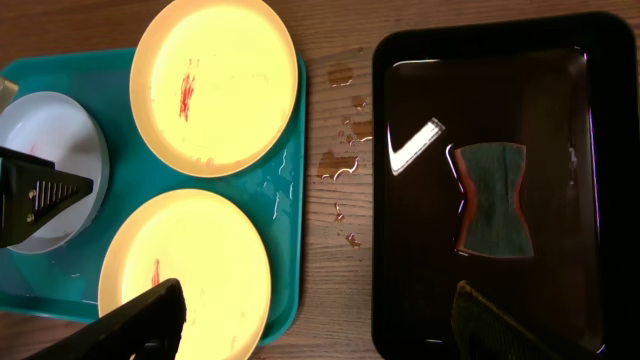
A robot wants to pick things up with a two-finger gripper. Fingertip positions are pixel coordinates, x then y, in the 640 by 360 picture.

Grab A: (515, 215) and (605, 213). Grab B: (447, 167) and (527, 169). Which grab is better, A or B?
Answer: B

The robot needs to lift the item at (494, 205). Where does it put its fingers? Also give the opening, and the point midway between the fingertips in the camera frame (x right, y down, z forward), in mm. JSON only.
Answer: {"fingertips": [[449, 199], [530, 200]], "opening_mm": 63, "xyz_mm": [144, 18, 271]}

